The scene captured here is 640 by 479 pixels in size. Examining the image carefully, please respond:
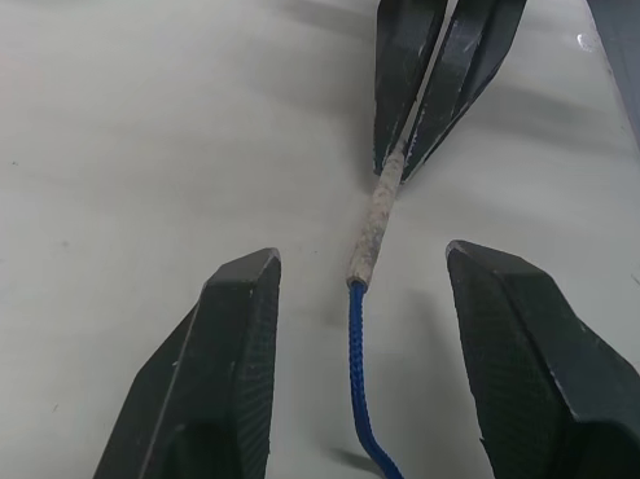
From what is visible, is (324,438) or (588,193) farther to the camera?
(588,193)

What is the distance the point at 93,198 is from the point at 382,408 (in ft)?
0.27

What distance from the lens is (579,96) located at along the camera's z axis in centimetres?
17.7

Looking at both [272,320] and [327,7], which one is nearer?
[272,320]

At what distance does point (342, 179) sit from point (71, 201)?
6.7cm

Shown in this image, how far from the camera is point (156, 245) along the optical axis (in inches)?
4.60

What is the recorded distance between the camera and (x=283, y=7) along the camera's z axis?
0.609ft

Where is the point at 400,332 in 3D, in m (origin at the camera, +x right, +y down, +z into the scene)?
(0.017, 0.019, 0.109)

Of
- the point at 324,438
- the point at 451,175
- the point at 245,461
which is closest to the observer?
the point at 245,461

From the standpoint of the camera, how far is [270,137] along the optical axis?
5.62 inches

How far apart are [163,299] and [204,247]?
0.051 feet

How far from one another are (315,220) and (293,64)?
66mm

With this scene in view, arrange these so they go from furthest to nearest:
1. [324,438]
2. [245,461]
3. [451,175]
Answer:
[451,175], [324,438], [245,461]

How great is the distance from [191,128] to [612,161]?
12.8cm

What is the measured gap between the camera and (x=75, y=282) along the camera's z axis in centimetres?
10.9

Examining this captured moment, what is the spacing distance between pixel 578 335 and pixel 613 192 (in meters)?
0.10

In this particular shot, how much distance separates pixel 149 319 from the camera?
10.6cm

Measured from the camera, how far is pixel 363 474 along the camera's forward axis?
0.09m

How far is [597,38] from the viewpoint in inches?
8.00

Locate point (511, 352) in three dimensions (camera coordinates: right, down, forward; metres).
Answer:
(0.025, 0.015, 0.068)

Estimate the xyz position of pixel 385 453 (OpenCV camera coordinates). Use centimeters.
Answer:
(1.2, 3.8, 9.3)

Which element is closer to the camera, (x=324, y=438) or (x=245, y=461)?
(x=245, y=461)

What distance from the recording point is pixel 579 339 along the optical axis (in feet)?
0.21
